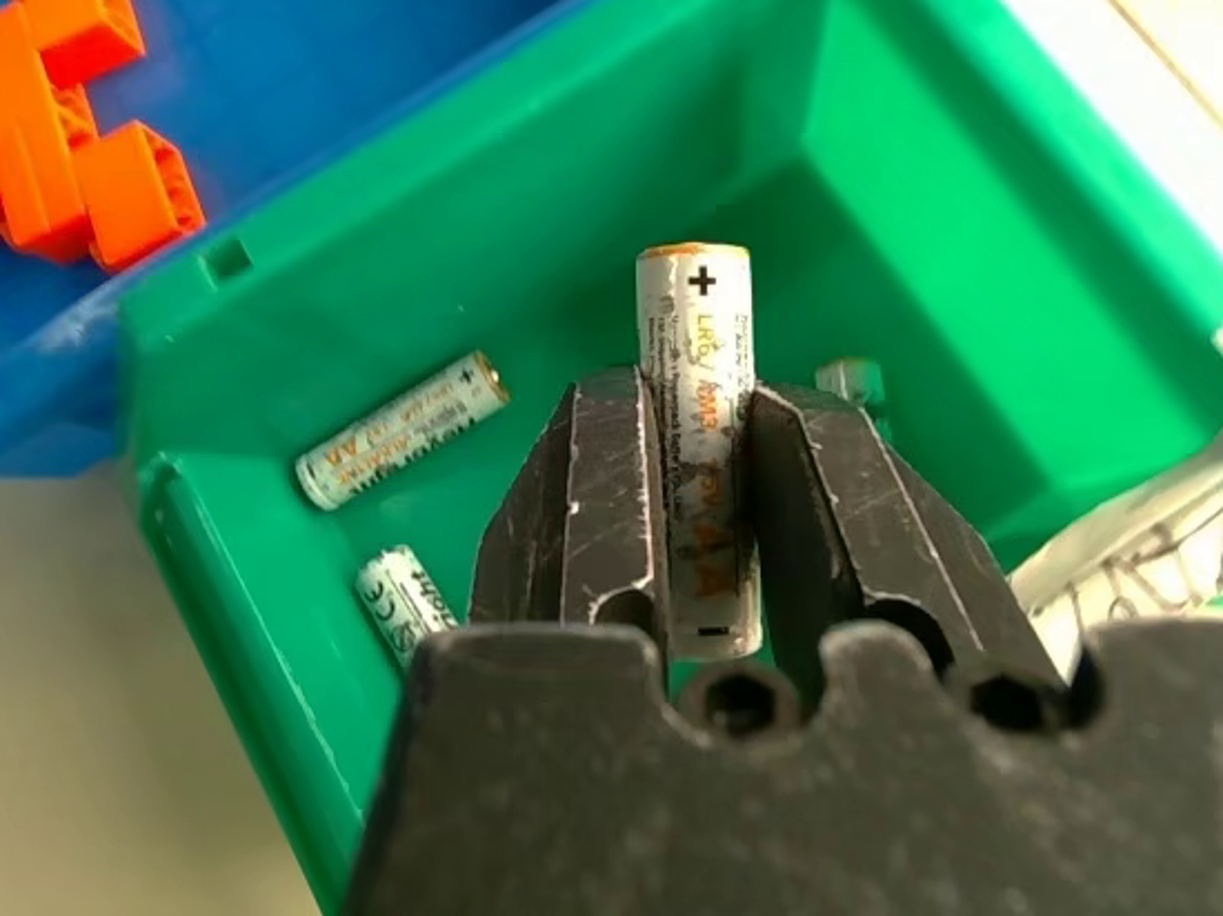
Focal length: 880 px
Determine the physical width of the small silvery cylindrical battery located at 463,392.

~1.4 cm.

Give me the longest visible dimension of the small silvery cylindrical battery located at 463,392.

~5.4 cm.

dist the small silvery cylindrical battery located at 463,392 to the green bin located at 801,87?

~10.2 cm.

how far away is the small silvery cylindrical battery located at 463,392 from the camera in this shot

~20.7 cm.

